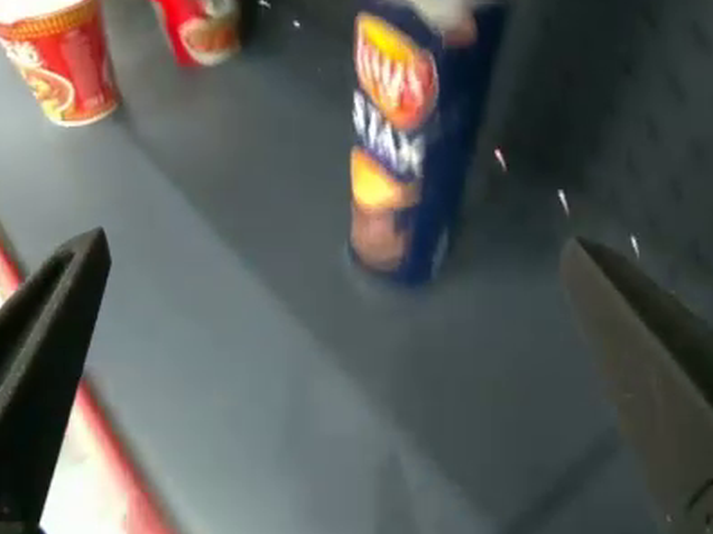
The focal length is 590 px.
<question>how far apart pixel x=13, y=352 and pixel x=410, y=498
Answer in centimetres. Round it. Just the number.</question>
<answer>27</answer>
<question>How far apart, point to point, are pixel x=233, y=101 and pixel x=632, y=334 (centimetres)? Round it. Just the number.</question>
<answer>47</answer>
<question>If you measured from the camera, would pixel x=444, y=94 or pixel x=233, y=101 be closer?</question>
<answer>pixel x=444, y=94</answer>
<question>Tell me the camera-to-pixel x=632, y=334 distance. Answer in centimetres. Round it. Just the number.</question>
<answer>10</answer>
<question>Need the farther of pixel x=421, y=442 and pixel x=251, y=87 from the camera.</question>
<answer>pixel x=251, y=87</answer>
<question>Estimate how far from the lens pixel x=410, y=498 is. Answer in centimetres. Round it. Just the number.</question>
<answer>32</answer>
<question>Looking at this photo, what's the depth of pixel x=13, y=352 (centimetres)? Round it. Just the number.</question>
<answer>8</answer>
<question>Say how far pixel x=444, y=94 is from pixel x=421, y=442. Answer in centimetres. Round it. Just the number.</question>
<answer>19</answer>
